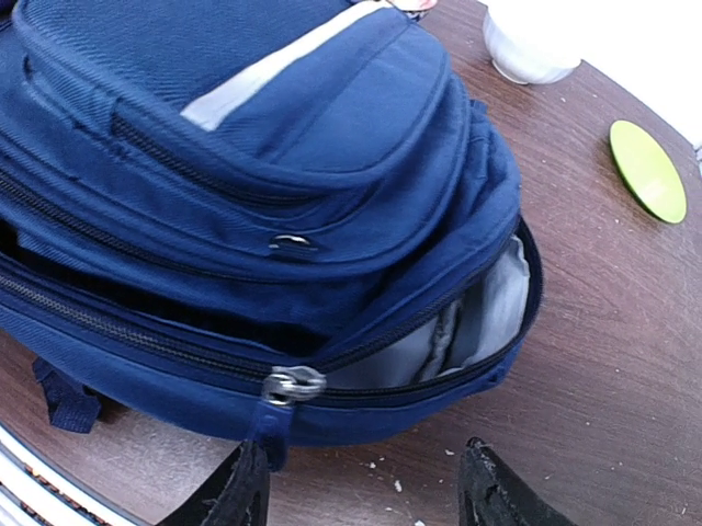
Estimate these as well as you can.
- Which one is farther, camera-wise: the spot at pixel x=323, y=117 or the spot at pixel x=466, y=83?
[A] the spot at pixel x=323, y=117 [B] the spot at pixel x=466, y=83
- [B]
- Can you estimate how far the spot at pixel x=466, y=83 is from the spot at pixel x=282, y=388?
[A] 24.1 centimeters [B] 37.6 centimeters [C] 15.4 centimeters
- [B]
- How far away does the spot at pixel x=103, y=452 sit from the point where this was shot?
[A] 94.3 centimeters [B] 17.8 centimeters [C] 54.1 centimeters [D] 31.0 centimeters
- [B]
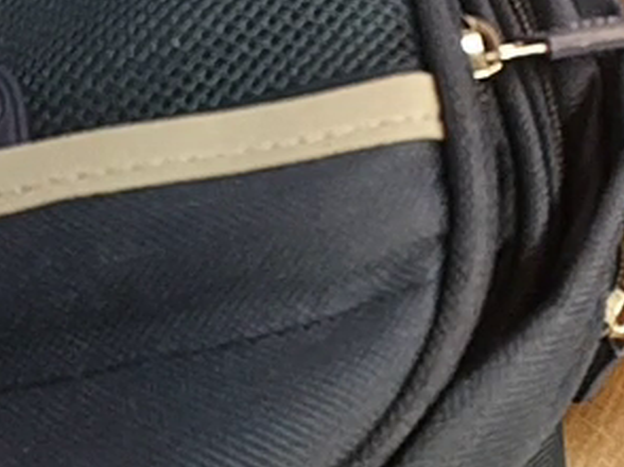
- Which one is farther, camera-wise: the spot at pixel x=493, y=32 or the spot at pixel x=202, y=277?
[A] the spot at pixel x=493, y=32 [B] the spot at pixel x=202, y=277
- [A]
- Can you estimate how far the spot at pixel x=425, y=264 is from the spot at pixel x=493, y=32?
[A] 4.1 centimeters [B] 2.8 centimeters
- [A]
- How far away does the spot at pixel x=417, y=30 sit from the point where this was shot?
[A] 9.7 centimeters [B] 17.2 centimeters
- [A]
